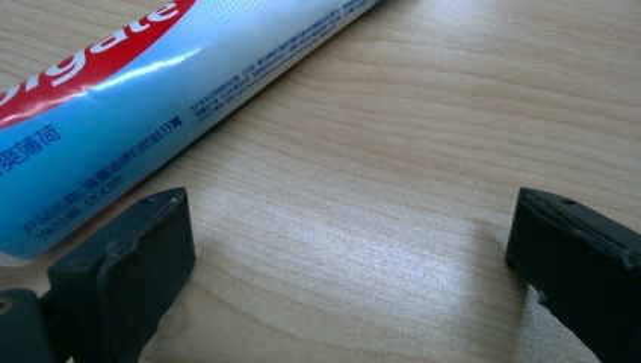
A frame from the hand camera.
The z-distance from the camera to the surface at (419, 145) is 11.6 cm.
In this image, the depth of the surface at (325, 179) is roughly 11.1 cm.
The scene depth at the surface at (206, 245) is 10.1 cm.
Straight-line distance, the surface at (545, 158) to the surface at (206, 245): 11.7 cm.
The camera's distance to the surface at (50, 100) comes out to 8.1 cm.
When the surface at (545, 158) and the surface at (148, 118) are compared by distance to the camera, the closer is the surface at (148, 118).
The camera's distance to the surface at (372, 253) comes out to 10.0 cm.
